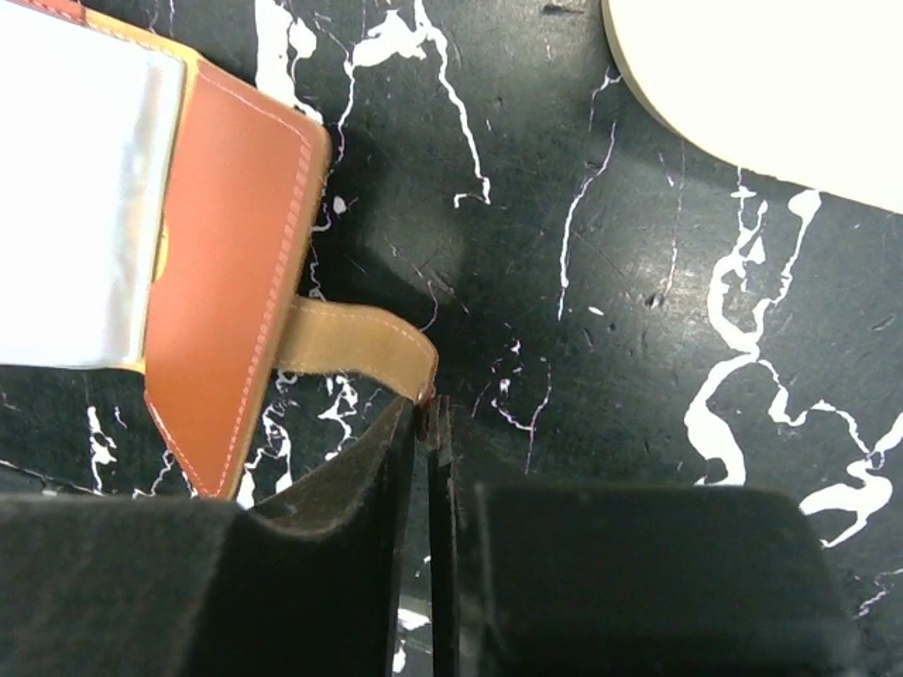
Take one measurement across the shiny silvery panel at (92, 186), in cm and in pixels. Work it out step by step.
Real span: about 9.2 cm
Edges: (92, 31), (92, 368)
Span in pixels = 368 - 31 = 337 px
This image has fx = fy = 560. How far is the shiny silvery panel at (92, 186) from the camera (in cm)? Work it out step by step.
Distance = focal length * real span / span in pixels = 560 * 9.2 / 337 = 15.3 cm
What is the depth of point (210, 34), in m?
0.148
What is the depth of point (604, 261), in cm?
15.2
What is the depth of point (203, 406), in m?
0.146
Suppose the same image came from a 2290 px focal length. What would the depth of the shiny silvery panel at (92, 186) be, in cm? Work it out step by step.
Distance = focal length * real span / span in pixels = 2290 * 9.2 / 337 = 62.5 cm
